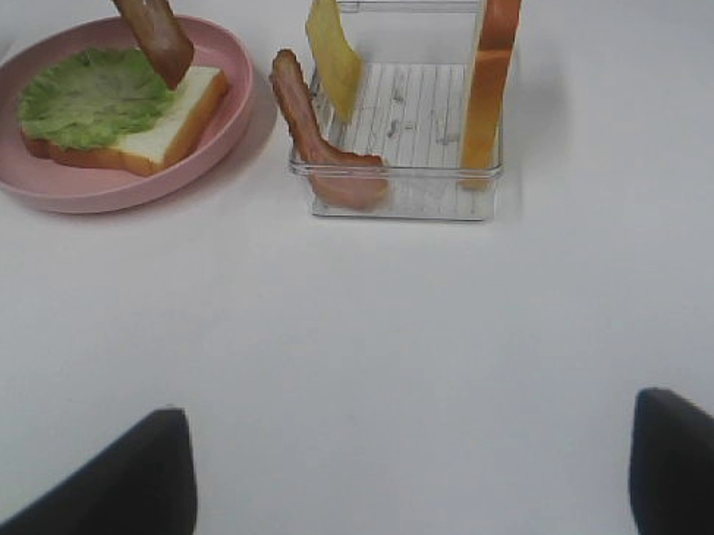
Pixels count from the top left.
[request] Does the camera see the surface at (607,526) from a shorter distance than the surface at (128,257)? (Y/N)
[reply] Y
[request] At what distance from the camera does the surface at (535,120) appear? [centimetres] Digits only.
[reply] 53.1
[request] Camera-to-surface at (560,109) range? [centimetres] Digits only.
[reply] 53.7
